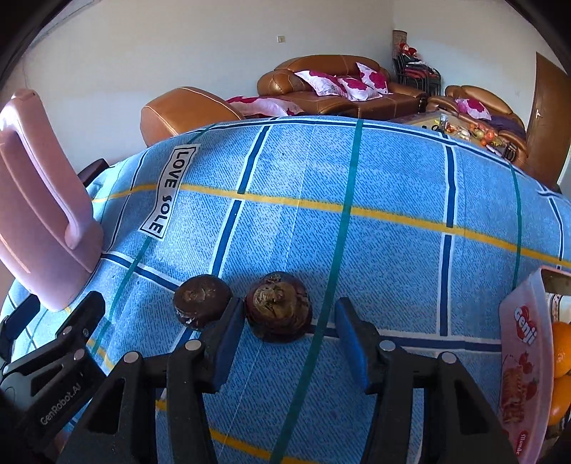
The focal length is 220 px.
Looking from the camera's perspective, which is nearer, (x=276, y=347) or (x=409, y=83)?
(x=276, y=347)

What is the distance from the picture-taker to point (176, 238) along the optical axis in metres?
0.160

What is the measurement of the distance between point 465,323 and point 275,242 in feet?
0.465

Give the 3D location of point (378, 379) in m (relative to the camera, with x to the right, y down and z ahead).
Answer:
(0.030, 0.045, 0.059)

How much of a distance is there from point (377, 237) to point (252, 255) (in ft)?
0.277

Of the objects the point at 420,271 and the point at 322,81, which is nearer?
the point at 420,271

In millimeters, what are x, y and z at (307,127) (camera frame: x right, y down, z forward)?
(16, -99, 164)

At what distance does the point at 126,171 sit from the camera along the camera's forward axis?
223 millimetres

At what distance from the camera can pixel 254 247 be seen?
147mm

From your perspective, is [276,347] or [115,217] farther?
[115,217]

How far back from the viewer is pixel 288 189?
0.154 meters

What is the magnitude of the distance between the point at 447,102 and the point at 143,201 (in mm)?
3313

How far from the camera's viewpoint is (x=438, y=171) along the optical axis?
0.131 meters

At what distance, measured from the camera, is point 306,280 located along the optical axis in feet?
0.445

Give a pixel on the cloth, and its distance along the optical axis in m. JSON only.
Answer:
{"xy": [392, 232], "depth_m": 0.134}

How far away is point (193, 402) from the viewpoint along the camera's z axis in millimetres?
45

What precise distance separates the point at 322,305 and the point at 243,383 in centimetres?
6.6

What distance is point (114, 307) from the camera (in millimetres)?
130

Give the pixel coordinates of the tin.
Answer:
(521, 357)
